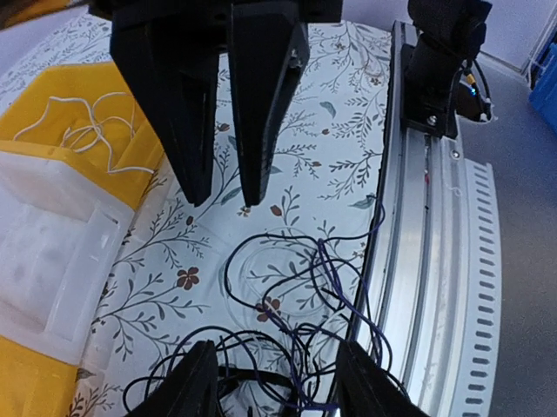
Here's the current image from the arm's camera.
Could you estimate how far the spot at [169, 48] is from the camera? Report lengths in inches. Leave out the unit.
4.0
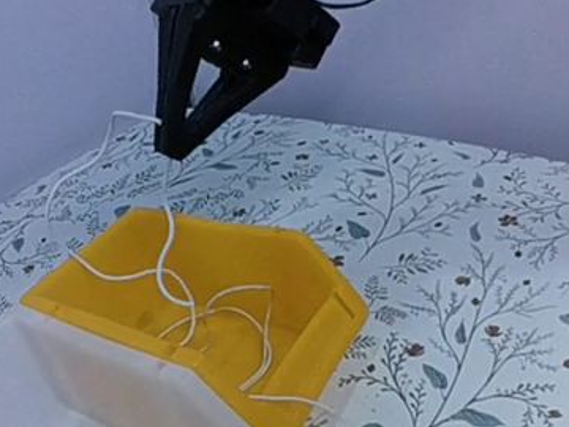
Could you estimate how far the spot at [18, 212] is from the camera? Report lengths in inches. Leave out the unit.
23.3
